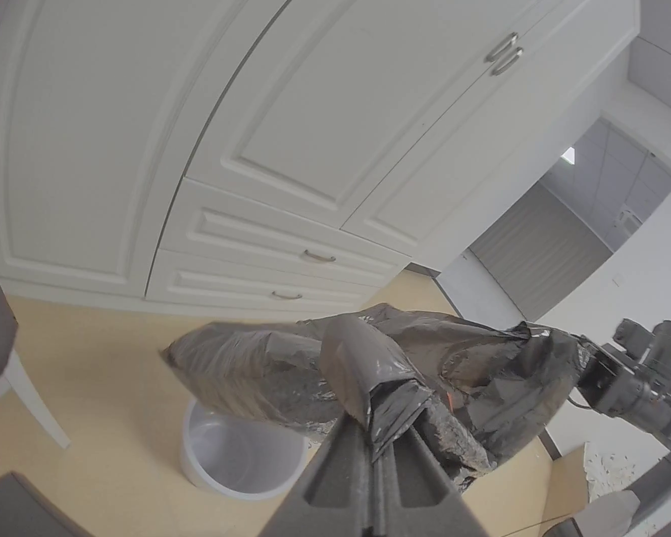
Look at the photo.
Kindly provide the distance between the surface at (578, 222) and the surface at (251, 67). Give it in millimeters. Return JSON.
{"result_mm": 6388}

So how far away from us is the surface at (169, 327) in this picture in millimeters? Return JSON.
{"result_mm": 678}

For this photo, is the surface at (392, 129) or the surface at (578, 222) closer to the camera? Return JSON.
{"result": "surface at (392, 129)"}

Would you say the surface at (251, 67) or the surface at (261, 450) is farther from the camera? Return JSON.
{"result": "surface at (261, 450)"}

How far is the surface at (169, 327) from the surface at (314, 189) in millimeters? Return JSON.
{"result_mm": 555}

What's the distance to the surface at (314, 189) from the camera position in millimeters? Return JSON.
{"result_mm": 570}

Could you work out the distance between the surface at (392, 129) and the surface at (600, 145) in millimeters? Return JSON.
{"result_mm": 4035}

